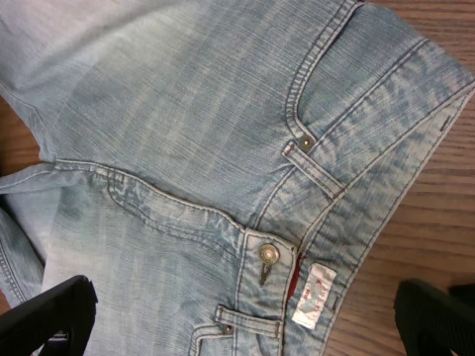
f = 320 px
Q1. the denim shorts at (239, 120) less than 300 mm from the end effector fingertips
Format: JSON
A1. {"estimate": true}

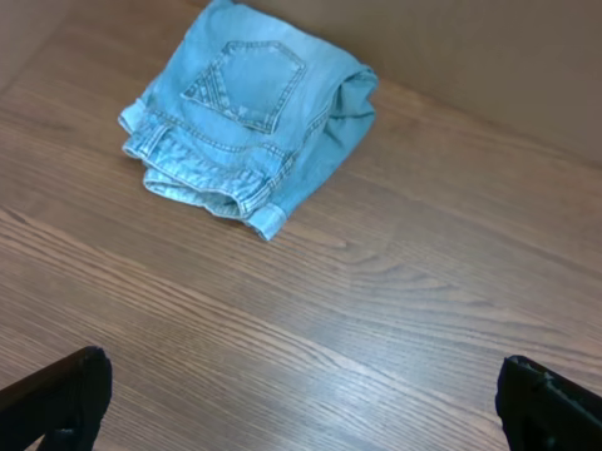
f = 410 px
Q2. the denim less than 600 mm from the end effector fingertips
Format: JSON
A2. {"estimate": true}

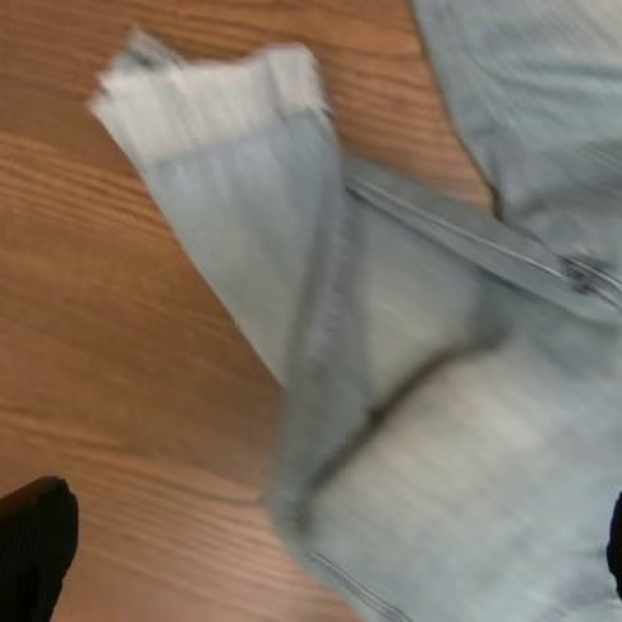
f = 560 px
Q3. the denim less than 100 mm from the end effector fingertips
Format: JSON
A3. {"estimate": false}

